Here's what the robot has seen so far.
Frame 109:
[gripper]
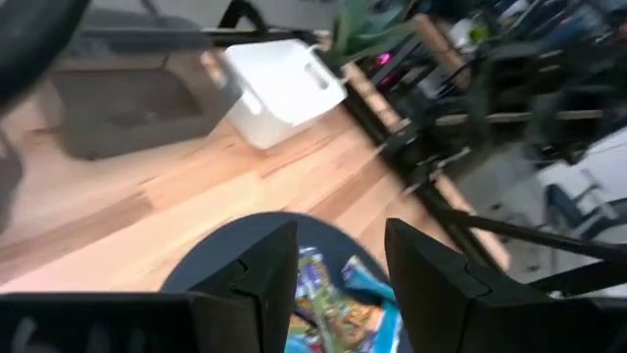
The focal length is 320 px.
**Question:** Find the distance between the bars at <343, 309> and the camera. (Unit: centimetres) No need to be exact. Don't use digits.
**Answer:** thirty-eight centimetres

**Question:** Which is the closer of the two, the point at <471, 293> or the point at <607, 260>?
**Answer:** the point at <471, 293>

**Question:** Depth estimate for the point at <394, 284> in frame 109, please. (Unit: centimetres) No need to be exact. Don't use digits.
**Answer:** ten centimetres

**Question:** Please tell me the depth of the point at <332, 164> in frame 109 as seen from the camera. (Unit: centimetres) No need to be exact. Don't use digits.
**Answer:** fifty-seven centimetres

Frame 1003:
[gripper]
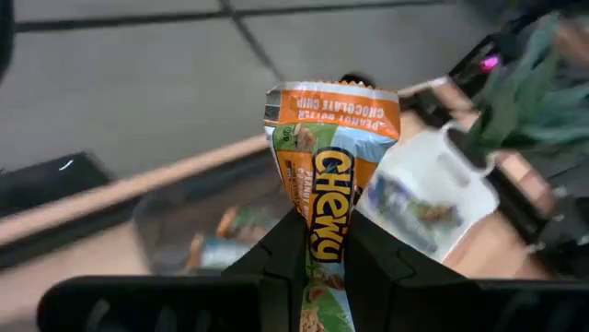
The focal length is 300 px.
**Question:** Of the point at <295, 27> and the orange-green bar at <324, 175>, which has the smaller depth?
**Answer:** the orange-green bar at <324, 175>

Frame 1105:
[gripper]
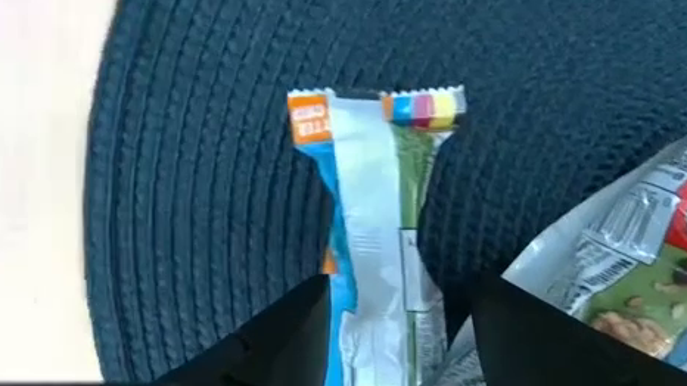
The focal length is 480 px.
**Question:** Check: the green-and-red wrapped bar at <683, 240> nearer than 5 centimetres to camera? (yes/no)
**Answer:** no

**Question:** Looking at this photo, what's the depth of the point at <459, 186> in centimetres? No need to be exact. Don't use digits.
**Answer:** thirteen centimetres

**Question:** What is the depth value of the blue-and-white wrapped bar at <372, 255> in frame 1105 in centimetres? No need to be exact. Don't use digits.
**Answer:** eleven centimetres

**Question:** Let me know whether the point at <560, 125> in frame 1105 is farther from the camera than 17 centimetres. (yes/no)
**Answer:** no

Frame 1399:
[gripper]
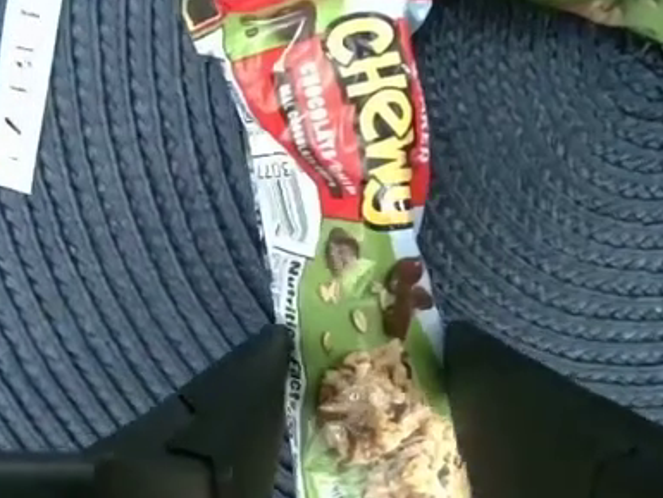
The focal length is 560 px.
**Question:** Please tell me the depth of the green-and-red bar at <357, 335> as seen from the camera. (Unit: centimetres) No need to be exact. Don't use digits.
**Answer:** ten centimetres

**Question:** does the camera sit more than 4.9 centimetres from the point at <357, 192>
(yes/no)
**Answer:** yes

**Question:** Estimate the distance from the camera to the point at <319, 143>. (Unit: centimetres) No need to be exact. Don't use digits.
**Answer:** ten centimetres

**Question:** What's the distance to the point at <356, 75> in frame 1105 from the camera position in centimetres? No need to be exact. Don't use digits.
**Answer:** twelve centimetres

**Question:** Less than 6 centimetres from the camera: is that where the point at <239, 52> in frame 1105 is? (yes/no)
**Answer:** no

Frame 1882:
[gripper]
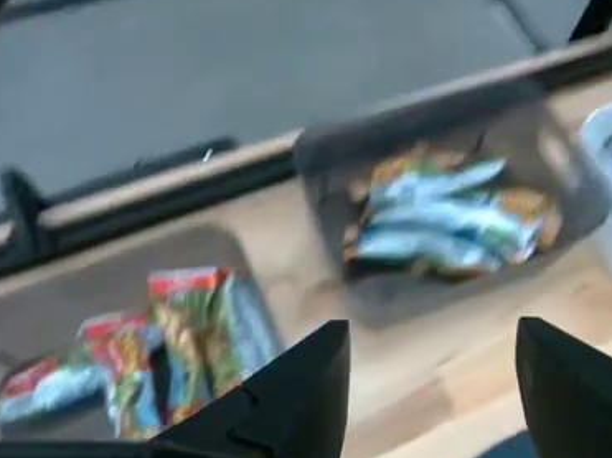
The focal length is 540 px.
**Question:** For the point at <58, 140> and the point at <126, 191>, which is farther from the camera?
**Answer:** the point at <58, 140>

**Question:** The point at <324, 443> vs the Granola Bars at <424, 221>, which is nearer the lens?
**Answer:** the point at <324, 443>

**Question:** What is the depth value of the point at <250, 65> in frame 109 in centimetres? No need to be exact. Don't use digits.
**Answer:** fifty centimetres

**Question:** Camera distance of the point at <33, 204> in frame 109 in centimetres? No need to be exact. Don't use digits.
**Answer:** twenty-eight centimetres

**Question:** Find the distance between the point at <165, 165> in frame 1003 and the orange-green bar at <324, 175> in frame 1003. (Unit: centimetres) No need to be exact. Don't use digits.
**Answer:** one hundred twenty-six centimetres

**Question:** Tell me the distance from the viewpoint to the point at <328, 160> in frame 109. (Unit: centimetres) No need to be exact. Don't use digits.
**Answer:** fifty-seven centimetres

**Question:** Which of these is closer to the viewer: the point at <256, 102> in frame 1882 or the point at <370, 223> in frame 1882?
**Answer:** the point at <370, 223> in frame 1882

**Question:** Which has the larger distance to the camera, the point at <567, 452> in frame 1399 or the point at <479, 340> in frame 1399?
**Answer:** the point at <479, 340> in frame 1399

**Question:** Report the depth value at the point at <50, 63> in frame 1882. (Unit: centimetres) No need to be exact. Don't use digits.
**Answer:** one hundred sixty-seven centimetres

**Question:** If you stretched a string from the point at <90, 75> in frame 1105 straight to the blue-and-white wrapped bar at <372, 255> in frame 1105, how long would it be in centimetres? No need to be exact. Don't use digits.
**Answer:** nine centimetres

